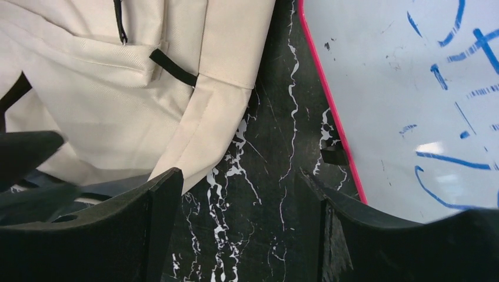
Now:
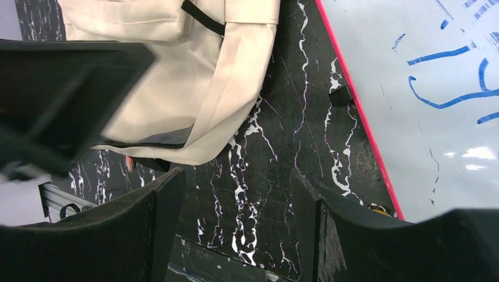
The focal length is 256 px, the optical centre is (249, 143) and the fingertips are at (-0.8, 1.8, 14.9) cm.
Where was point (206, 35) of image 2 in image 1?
[175, 83]
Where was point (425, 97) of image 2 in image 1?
[431, 190]
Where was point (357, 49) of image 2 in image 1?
[357, 117]
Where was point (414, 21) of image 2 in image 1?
[430, 118]
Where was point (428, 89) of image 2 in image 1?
[437, 185]
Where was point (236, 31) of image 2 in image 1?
[209, 84]
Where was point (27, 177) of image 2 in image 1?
out of view
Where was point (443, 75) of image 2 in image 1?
[457, 180]
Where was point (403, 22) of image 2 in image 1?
[416, 114]
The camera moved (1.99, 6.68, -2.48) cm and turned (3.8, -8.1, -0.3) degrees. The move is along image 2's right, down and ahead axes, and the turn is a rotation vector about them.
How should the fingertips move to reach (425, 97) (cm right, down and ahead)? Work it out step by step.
In image 1: (431, 190)
Lens distortion: small
Without the rotation = (431, 190) rotated by (-3.8, 8.1, 0.3) degrees = (495, 216)
Shift in y = 216 - 97 = 119 px
Pixels from centre = 216 - 143 = 73 px
Depth = (focal length * move down - pixels from centre * move ahead) / shift = (256 * 6.68 - 73 * (-2.48)) / 119 = (1710.08 - (-181.04)) / 119 = 1891.12 / 119 = 15.9 cm
Right of the camera = (x - centre x) * depth / focal length = (425 - 249) * 15.9 / 256 = 10.9 cm
Down from the camera = (y - centre y) * depth / focal length = (97 - 143) * 15.9 / 256 = -2.9 cm
From the fingertips = (right, down, depth) - fingertips = (10.9, -2.9, 15.9) - (-0.8, 1.8, 14.9) = (11.7, -4.7, 1.0) cm
Between the fingers? no
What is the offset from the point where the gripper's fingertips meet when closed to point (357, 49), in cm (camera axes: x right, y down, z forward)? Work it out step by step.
In image 1: (357, 117)
Lens distortion: small
Without the rotation = (357, 117) rotated by (-3.8, 8.1, 0.3) degrees = (402, 134)
Shift in y = 134 - 49 = 85 px
Pixels from centre = 134 - 143 = -9 px
Depth = (focal length * move down - pixels from centre * move ahead) / shift = (256 * 6.68 - (-9) * (-2.48)) / 85 = (1710.08 - 22.32) / 85 = 1687.76 / 85 = 19.9 cm
Right of the camera = (x - centre x) * depth / focal length = (357 - 249) * 19.9 / 256 = 8.4 cm
Down from the camera = (y - centre y) * depth / focal length = (49 - 143) * 19.9 / 256 = -7.3 cm
From the fingertips = (right, down, depth) - fingertips = (8.4, -7.3, 19.9) - (-0.8, 1.8, 14.9) = (9.2, -9.1, 5.0) cm
Between the fingers? no
